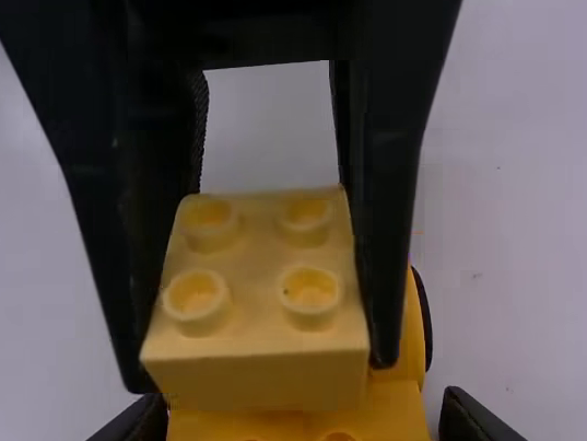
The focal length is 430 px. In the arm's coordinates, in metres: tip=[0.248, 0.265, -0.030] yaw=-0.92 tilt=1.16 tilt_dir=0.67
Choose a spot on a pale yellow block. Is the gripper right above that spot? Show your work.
Pale yellow block: at (259, 373)
Where the gripper would land: (307, 415)
Gap right in the image ≈ -0.006 m
Gap up in the image ≈ -0.006 m, after correcting for the viewing angle (in raw pixels, the point is above the landing spot)
Image right, in the arm's axes = (cos(yaw), sin(yaw)) = (cos(-0.92), sin(-0.92)) = (0.606, -0.796)
Image up, in the arm's axes = (-sin(yaw), cos(yaw)) = (0.796, 0.606)
Move = gap right × image right + gap up × image up = -0.006 × (0.606, -0.796) + (-0.006) × (0.796, 0.606) = (-0.008, 0.001) m
Target = tip + move = (0.248, 0.265) + (-0.008, 0.001) = (0.240, 0.266) m
Distance to move = √((-0.008)² + 0.001²) = 0.008 m
Lined up (within 0.02 m)? 0.008 < 0.02, so yes
